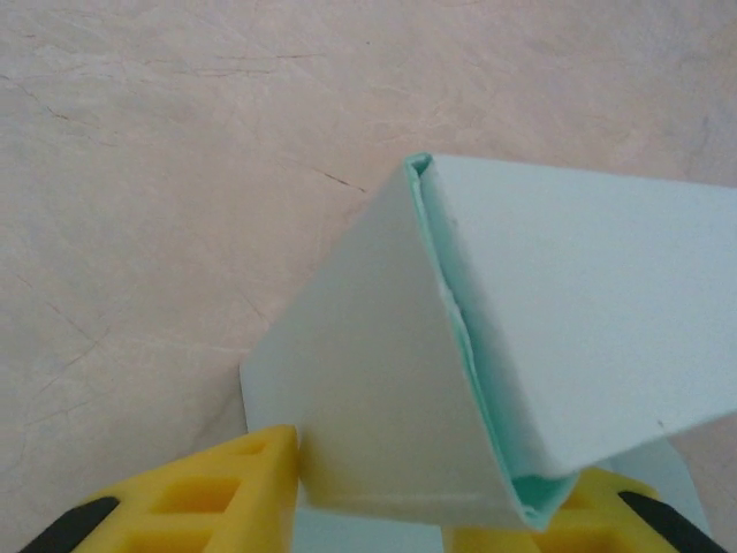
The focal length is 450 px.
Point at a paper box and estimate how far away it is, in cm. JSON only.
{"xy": [515, 323], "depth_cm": 5.2}
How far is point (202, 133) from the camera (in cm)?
15.7
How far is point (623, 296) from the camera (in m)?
0.06
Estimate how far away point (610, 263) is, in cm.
6.5
